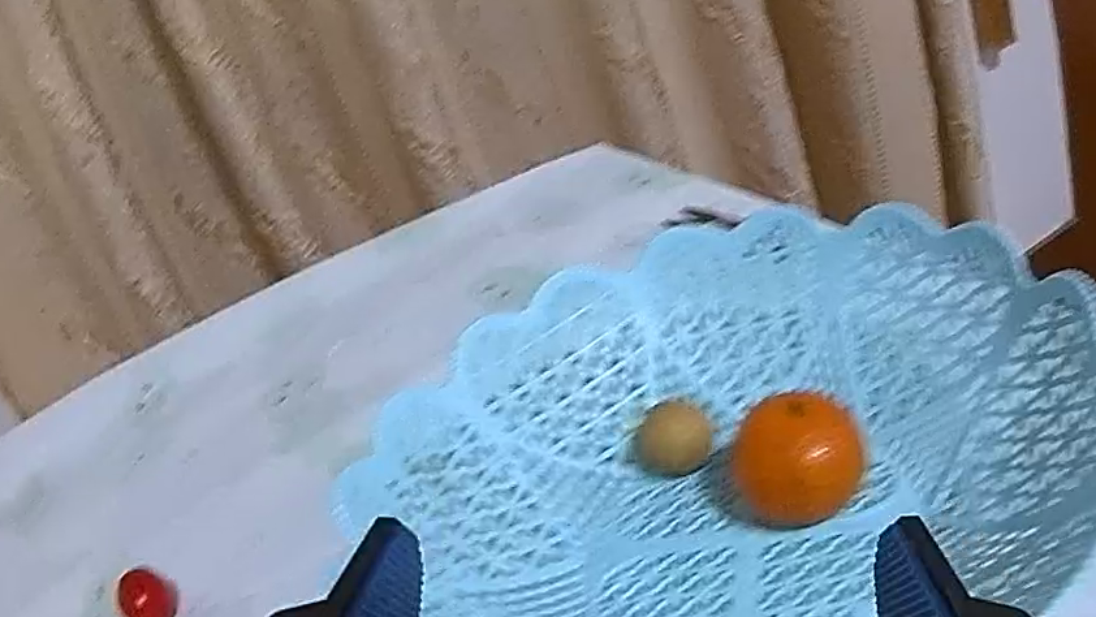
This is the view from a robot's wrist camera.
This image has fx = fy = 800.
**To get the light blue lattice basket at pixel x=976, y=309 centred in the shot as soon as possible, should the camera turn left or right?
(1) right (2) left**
1

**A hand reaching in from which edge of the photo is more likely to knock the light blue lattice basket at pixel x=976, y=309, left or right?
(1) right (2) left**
1

